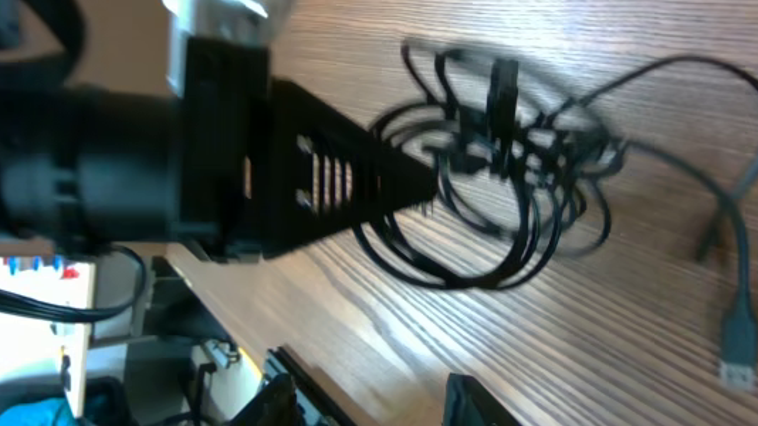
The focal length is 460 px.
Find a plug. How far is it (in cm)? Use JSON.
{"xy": [740, 348], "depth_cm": 22.7}
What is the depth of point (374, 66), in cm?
42.0
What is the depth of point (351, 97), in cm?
44.4
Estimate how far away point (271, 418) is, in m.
0.073
